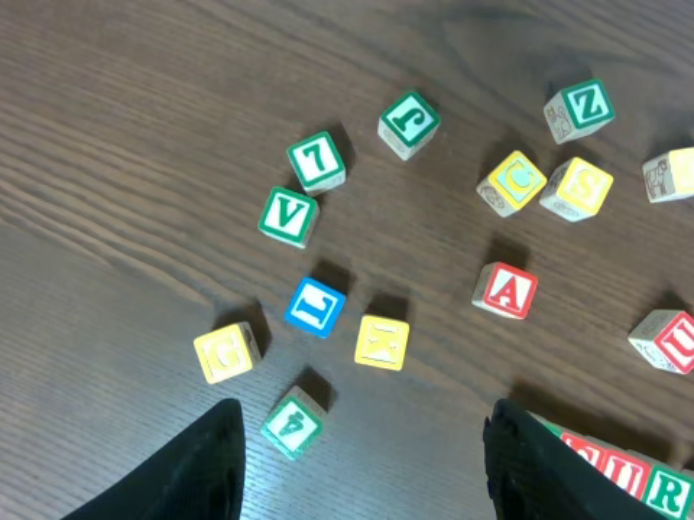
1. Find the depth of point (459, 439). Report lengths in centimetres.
31.9
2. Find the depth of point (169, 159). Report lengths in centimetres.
33.8
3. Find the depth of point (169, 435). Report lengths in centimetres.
32.2
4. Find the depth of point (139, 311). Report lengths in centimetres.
32.9
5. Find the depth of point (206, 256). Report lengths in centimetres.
33.1
